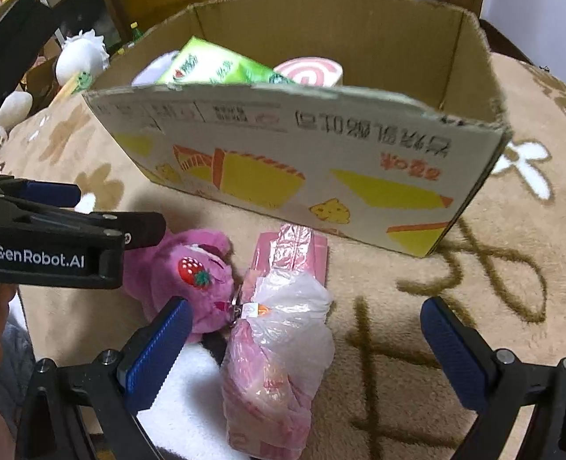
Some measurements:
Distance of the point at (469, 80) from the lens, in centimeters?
10.9cm.
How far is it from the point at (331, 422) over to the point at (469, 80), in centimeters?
21.0cm.
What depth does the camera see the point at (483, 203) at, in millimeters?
157mm.
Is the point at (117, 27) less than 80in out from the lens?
Yes.
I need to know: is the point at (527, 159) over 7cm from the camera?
Yes.
